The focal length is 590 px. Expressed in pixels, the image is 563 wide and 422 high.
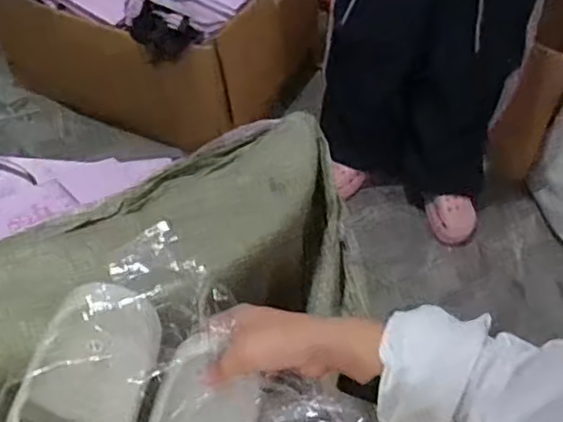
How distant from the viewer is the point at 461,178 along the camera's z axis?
138.2 centimetres

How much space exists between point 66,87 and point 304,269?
45.43 inches

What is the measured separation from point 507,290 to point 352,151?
0.480 meters

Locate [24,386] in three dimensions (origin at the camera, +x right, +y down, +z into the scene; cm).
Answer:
(-20.9, 14.3, 46.9)

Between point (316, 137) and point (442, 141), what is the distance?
0.708 metres

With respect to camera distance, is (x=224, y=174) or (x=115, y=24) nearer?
(x=224, y=174)

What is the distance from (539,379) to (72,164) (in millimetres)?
681

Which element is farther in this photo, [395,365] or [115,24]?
[115,24]

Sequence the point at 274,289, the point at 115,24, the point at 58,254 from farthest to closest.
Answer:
1. the point at 115,24
2. the point at 274,289
3. the point at 58,254

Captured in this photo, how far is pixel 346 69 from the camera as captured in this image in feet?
4.237

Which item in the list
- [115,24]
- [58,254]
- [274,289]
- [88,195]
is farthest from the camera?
[115,24]

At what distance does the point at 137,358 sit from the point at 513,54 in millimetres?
1005

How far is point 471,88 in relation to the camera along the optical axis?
4.074ft

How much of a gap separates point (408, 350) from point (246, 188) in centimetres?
27.4

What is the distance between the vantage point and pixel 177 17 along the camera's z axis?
52.57 inches

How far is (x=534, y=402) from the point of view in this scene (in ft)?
1.020

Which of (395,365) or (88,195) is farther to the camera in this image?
(88,195)

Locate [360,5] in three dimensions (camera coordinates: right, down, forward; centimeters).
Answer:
(14.9, -38.1, 116.3)

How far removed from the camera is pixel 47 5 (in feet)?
4.750

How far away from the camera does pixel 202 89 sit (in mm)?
1404

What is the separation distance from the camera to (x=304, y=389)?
0.457 metres

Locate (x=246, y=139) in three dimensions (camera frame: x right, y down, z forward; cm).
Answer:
(-4.0, -7.8, 68.7)

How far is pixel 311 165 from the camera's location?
648 mm
